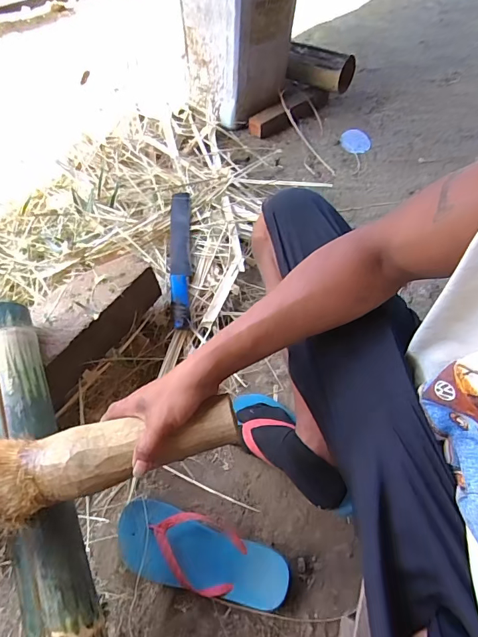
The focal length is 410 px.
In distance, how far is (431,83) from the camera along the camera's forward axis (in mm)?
1571

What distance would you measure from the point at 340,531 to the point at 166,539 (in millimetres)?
286

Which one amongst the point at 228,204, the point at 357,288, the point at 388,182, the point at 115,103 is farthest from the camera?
the point at 115,103

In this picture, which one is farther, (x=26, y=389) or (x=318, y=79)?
(x=318, y=79)

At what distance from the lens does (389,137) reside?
1.35 m

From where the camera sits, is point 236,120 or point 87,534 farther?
point 236,120

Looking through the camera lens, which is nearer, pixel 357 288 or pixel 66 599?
pixel 357 288

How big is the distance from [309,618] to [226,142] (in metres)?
1.15

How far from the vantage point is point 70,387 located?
72.8cm

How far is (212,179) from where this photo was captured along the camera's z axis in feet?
3.46

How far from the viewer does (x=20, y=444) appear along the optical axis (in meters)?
0.46

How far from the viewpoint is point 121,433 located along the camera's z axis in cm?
44.2

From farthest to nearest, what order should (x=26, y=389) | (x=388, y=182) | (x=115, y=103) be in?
(x=115, y=103), (x=388, y=182), (x=26, y=389)

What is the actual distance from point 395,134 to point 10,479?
1.43 m

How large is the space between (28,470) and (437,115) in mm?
1609

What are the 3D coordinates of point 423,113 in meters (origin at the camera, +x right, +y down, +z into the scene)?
(0.638, -0.710, 1.417)

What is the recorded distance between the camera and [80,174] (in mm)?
987

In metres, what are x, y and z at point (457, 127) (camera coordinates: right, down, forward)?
(0.742, -0.647, 1.386)

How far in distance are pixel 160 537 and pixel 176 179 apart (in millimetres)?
809

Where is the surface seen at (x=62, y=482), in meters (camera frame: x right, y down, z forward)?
(-0.185, 0.172, 0.429)

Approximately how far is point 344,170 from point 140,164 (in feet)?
1.99

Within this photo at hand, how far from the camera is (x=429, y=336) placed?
0.40 metres

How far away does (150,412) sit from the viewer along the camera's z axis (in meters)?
0.42
